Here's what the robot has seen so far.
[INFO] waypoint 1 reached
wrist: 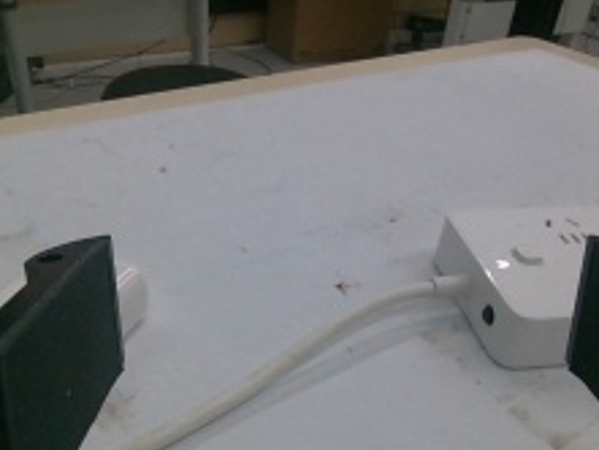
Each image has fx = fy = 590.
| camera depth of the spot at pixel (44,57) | 238.1 cm |
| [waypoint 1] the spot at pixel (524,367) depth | 25.3 cm |
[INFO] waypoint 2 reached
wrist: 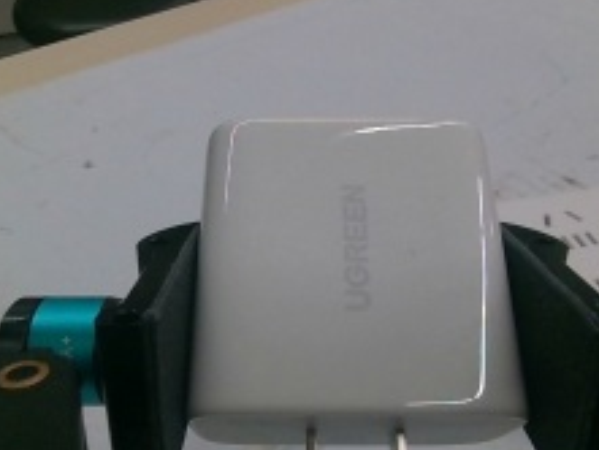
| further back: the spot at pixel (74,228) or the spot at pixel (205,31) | The spot at pixel (205,31) |
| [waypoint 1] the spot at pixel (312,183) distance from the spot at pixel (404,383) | 17.2 cm |
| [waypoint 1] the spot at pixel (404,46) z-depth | 296.2 cm |
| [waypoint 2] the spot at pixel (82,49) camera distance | 41.1 cm |
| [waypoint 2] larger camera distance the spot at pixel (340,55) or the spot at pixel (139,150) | The spot at pixel (340,55) |
